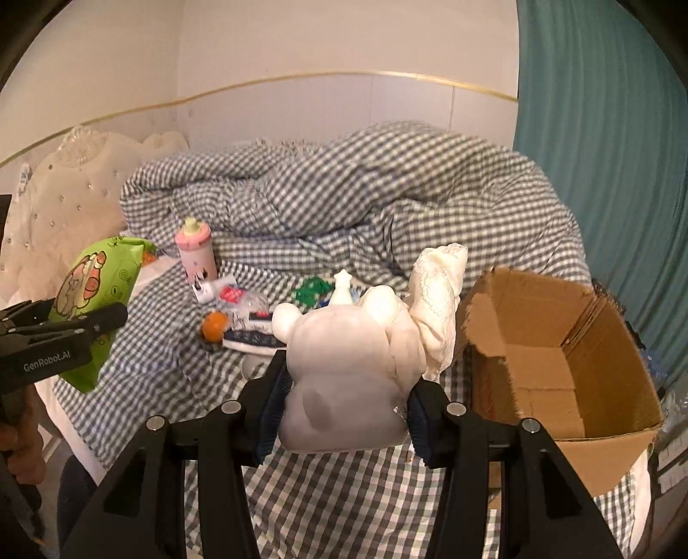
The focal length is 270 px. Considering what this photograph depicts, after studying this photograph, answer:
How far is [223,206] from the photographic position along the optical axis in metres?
0.573

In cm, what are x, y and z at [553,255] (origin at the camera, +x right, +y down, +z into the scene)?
(43.5, -6.9, 42.2)

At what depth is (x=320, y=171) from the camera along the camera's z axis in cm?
46.3

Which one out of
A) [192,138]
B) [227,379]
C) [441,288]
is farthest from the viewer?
[192,138]

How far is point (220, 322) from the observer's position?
41.0 centimetres

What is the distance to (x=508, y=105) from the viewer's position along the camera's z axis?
0.857 meters

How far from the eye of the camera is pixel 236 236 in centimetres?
61.9

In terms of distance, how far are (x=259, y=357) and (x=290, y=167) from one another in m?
0.359

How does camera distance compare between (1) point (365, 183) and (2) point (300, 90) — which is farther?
(2) point (300, 90)

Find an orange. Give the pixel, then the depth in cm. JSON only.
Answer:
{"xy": [213, 324], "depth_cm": 40.5}

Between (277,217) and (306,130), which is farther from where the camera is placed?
(306,130)

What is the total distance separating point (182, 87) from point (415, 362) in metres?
2.088

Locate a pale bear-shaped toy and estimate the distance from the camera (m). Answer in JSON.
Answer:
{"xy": [344, 370], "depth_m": 0.093}

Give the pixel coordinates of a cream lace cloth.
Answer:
[438, 301]

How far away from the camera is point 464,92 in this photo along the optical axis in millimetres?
899

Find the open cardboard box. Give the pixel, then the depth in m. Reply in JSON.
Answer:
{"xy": [555, 373], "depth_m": 0.340}

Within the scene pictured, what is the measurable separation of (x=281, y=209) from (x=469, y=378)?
465 millimetres

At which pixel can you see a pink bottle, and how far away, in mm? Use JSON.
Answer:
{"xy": [195, 251], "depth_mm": 501}

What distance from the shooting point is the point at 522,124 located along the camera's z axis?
2.969ft

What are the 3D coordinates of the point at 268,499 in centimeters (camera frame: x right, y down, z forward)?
(-8.5, 23.6, 21.7)

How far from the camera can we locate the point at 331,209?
0.512m

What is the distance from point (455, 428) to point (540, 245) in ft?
1.773
